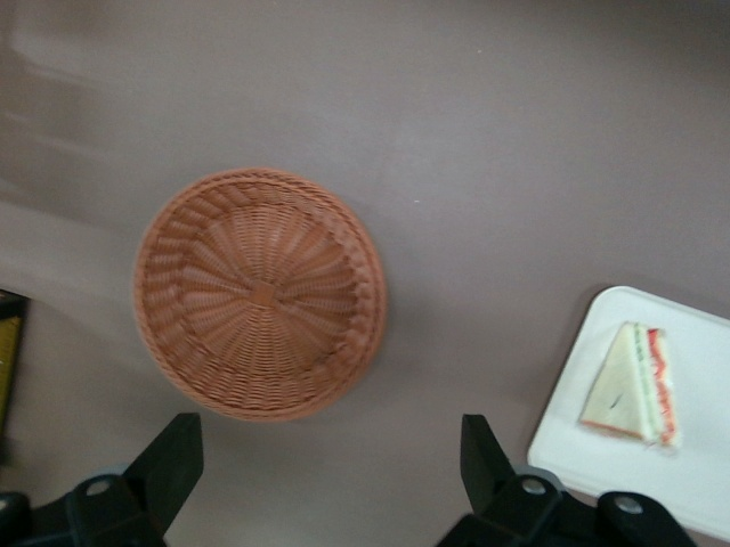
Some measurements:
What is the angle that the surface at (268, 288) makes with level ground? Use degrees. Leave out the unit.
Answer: 3
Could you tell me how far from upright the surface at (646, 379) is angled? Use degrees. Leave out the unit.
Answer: 45
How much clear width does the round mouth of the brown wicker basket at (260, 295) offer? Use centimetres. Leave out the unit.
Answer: 27.4
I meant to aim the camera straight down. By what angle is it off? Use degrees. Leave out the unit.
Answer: 8
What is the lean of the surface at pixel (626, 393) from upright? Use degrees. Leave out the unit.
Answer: 10
